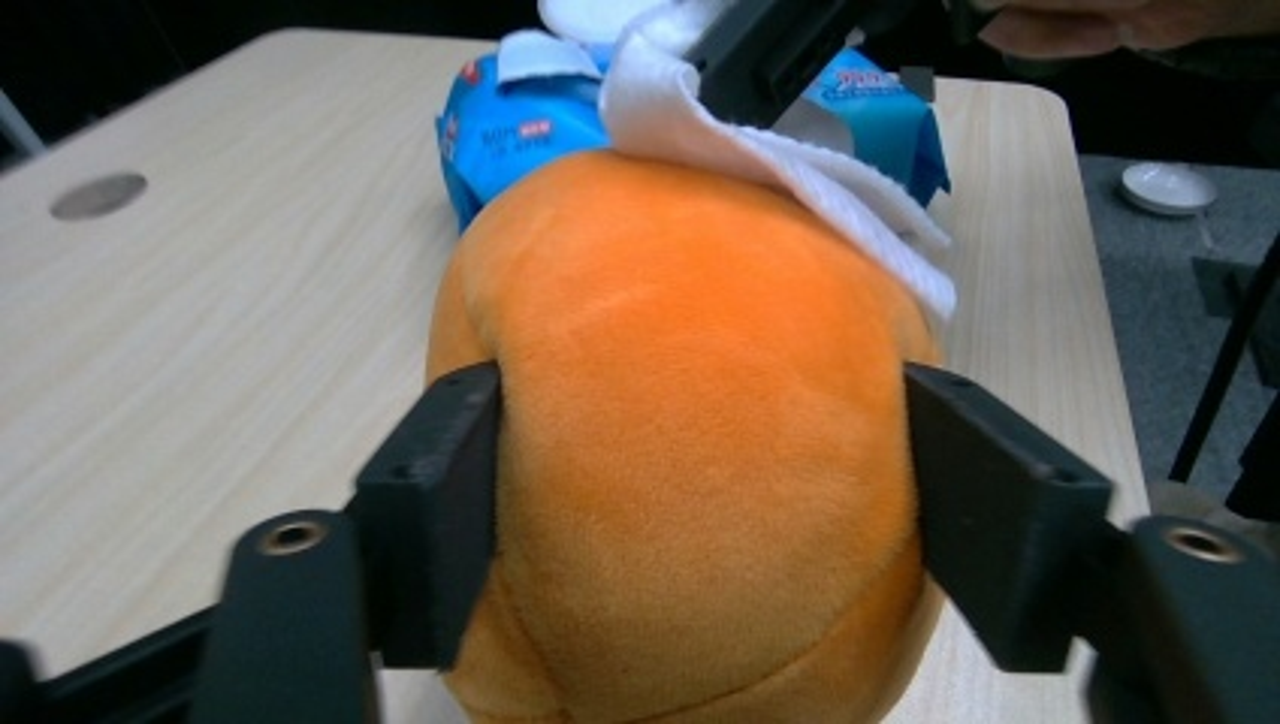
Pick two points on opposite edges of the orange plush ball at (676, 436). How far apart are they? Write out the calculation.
True size ≈ 5.2 cm
Edges: (503, 439), (907, 434)
Size in the image = √((907 - 503)² + (439 - 434)²) = 404 px
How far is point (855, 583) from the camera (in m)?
0.077
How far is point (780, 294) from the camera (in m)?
0.084
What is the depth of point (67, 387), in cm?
26.6
